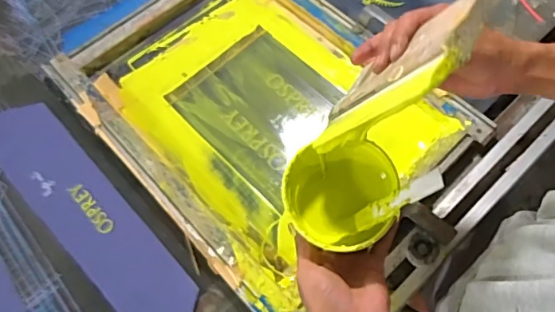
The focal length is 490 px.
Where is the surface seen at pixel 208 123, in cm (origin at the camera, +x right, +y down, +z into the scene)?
(-9.7, -4.8, 71.9)

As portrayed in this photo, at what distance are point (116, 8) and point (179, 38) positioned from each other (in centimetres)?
12.1

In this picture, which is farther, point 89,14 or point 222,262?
point 89,14

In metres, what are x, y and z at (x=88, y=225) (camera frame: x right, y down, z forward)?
(-0.242, 0.087, 0.676)

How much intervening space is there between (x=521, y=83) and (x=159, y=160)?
467 millimetres

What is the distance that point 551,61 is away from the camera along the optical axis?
0.414m

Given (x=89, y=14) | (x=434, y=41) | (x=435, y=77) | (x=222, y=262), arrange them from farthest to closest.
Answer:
(x=89, y=14) → (x=222, y=262) → (x=434, y=41) → (x=435, y=77)

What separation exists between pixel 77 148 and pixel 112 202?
0.098m

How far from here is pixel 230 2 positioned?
2.638 feet

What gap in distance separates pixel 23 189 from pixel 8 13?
1.067 feet

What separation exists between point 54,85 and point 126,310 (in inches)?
14.13

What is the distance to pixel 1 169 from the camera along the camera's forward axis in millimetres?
724

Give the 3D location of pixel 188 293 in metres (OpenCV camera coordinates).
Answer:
(-0.104, 0.163, 0.622)

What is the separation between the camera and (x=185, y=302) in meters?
0.617

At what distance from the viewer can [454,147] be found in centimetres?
62.8

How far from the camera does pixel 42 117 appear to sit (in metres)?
0.748

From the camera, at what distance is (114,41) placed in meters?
0.775

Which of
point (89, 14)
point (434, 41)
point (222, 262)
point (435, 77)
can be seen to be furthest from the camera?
point (89, 14)

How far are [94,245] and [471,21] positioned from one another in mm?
540

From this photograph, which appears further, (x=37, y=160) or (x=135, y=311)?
(x=37, y=160)

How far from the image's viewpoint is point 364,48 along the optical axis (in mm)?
458

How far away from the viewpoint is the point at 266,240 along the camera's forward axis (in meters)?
0.635

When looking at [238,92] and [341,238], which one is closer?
[341,238]
